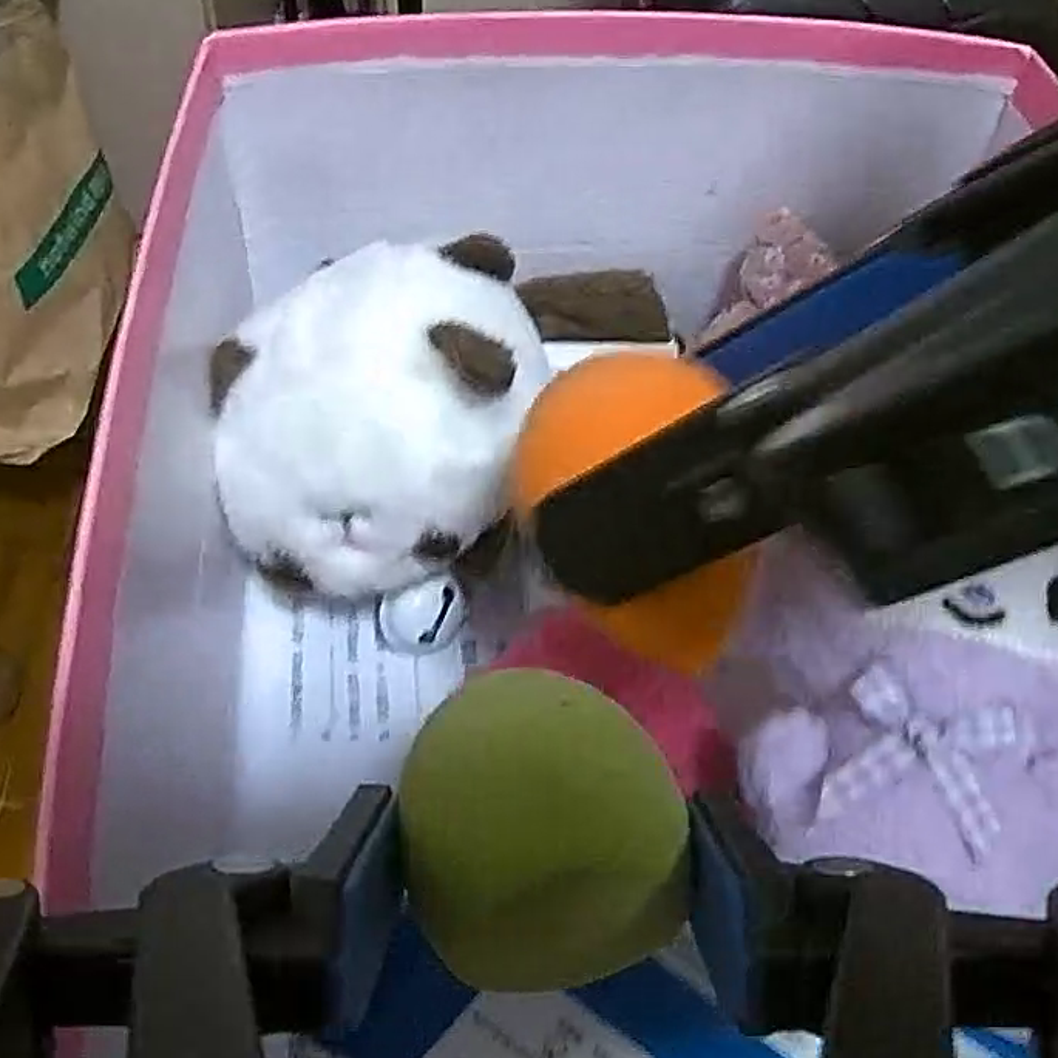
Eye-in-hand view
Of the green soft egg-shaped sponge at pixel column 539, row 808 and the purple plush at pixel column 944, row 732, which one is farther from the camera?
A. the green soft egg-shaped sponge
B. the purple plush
B. the purple plush

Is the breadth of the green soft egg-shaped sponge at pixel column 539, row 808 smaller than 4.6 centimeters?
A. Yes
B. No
A. Yes

